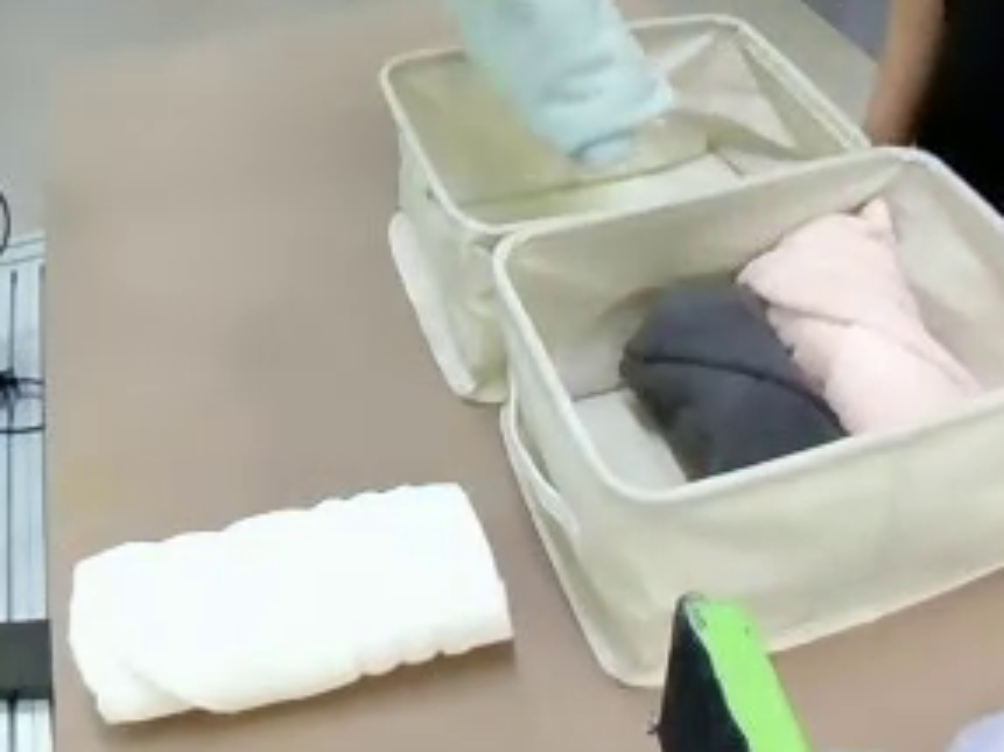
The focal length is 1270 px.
Q: which is deeper the pink towel near [837, 292] or the white towel near [285, 606]
A: The pink towel.
Q: longest dimension the white towel near [285, 606]
Roughly is fine.
A: Approx. 0.21 m.
Q: What's the minimum gripper opening that fits around the white towel near [285, 606]? Roughly is fine.
A: Approx. 0.10 m.
Q: How much distance separates the camera from the light blue towel near [550, 40]? Roughly is fine.
A: Approx. 0.71 m.
